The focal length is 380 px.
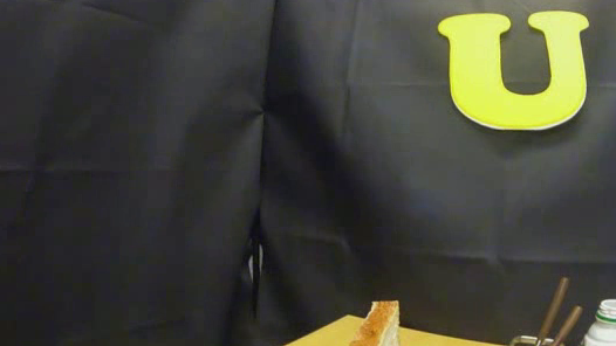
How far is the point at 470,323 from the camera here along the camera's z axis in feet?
2.016

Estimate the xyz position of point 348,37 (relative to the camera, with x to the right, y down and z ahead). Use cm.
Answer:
(8.6, -37.6, 85.4)

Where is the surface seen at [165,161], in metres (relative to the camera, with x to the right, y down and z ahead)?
(-0.292, -0.030, 0.733)

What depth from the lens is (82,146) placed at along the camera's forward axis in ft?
1.971

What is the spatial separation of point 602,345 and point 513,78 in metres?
0.582

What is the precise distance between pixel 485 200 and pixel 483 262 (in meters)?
0.133

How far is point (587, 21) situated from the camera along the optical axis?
552 millimetres

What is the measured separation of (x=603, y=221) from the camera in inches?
19.89

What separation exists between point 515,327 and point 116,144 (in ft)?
2.786

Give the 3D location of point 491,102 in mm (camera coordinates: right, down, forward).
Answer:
(347, -165, 658)

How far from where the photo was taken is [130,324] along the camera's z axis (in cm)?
63.8

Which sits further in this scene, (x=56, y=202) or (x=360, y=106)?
(x=360, y=106)

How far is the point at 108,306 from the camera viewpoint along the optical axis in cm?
61.1

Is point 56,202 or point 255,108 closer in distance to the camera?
point 56,202

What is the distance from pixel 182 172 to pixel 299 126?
0.295m

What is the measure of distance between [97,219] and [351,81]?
62.4 cm

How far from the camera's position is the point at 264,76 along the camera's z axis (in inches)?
36.63

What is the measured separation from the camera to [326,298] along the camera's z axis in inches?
31.55

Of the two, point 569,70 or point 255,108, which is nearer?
point 569,70

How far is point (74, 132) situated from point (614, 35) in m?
1.054

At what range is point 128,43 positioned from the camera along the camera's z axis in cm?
65.8
